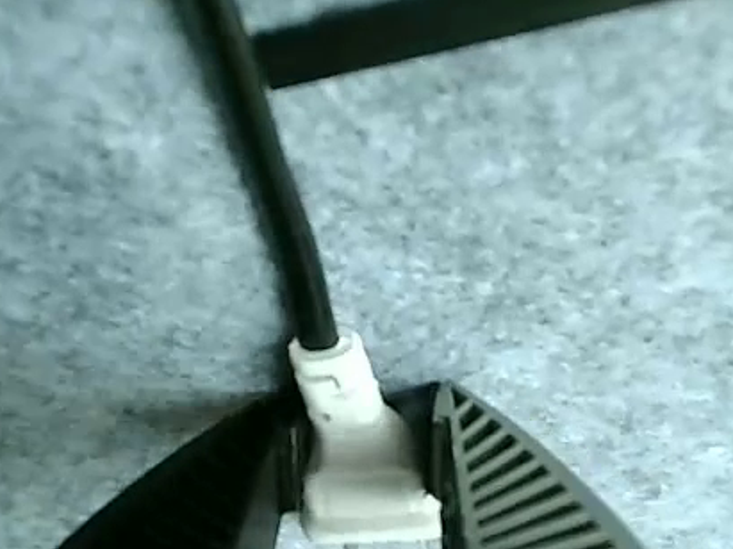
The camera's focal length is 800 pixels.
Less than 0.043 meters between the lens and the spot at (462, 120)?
no
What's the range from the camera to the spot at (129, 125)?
0.09 meters
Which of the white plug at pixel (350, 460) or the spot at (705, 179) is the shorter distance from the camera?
the spot at (705, 179)
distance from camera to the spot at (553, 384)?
0.14 meters
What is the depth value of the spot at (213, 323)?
0.12 meters
